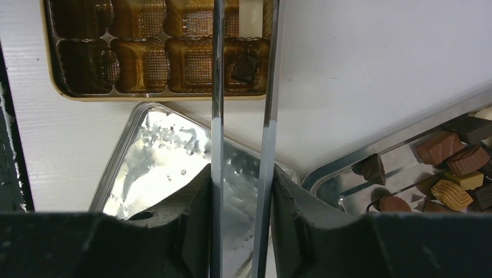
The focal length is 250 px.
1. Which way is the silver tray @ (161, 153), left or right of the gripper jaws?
left
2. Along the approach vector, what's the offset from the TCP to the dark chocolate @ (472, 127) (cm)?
around 7.8 cm
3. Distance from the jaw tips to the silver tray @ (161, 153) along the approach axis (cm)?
around 7.1 cm
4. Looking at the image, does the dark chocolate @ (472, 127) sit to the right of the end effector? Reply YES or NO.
YES
